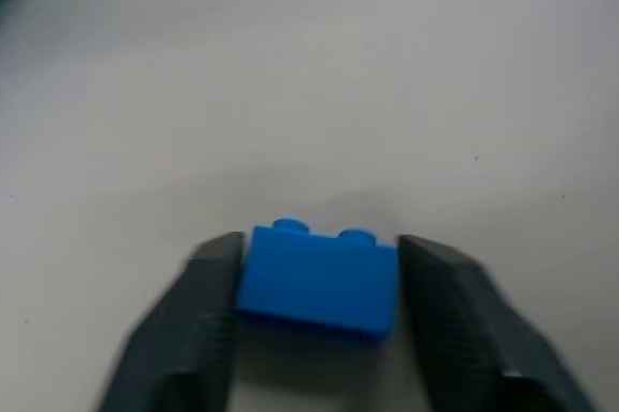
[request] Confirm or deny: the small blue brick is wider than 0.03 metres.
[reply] no
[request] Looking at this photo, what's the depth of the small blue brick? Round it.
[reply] 0.09 metres
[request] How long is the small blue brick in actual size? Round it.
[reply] 0.03 metres
